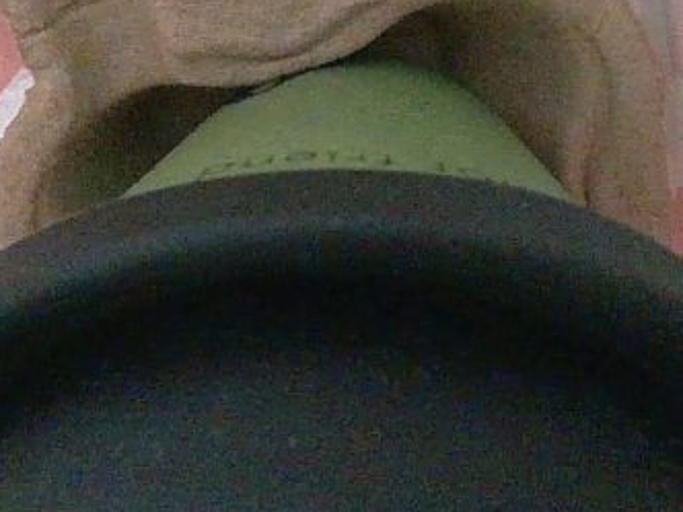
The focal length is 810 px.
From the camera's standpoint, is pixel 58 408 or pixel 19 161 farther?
pixel 19 161

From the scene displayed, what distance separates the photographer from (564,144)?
127 mm

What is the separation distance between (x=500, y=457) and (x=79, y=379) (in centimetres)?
3.0

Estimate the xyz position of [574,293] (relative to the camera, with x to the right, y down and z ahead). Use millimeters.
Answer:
(16, 3, 56)

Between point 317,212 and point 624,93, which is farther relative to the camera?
point 624,93

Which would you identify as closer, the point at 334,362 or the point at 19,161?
the point at 334,362

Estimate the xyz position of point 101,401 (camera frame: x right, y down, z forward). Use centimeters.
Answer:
(-1.7, 1.0, 5.6)

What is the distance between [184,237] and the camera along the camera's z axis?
56 millimetres

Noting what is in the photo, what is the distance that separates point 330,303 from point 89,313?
0.058 feet

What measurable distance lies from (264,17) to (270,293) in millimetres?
60

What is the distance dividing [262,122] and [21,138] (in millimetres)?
43

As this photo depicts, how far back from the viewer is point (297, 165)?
0.240 feet

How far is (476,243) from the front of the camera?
0.06 m

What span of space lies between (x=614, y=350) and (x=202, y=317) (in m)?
0.03

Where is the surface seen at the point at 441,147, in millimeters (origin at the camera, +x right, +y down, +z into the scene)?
(10, -11, 83)

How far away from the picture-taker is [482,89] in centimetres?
13.0

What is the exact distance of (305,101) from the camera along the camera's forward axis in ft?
0.32

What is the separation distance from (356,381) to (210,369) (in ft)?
0.03

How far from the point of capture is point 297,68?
0.11m

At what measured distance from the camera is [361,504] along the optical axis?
0.157 ft

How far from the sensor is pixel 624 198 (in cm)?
13.9
